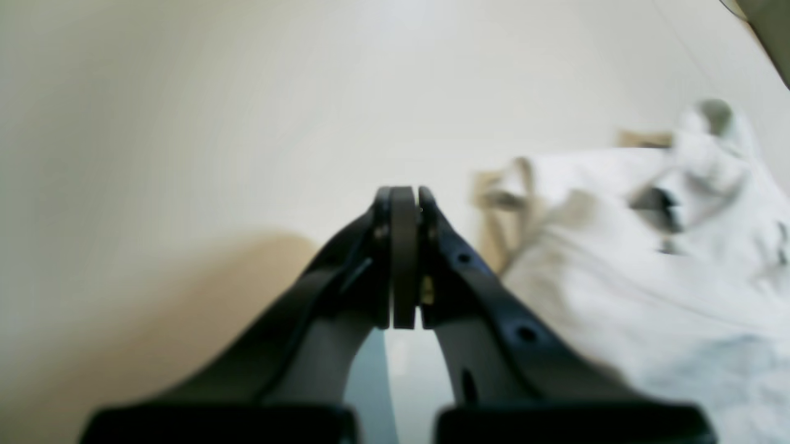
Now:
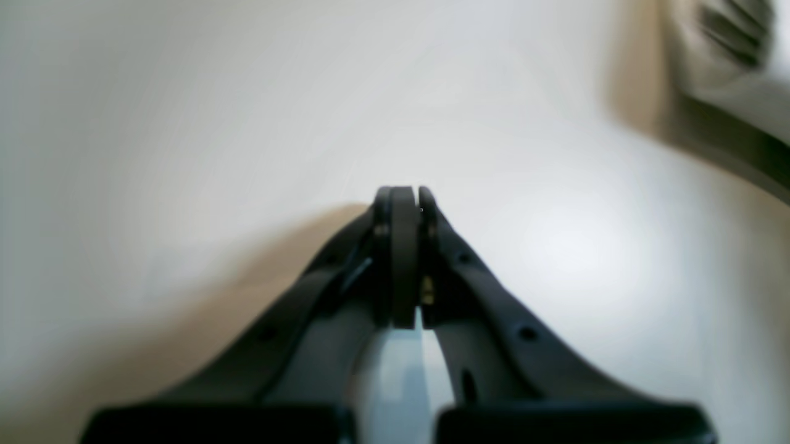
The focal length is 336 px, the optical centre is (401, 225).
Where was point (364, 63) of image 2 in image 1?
out of view
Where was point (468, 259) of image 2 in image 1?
on the gripper
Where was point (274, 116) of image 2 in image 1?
out of view
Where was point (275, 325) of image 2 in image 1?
on the gripper
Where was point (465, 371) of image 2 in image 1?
on the gripper
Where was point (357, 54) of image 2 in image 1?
out of view
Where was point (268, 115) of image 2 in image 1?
out of view
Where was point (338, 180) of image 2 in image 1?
out of view
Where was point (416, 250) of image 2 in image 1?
on the gripper
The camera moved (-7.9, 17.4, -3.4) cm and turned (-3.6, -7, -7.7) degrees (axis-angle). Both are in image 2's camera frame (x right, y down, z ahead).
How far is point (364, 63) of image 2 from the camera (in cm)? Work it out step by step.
In image 1: out of view, so can't triangulate
Depth ≈ 15.8 cm
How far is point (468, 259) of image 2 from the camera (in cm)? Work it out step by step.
In image 1: it moves with the camera, so can't triangulate
Depth ≈ 8.8 cm
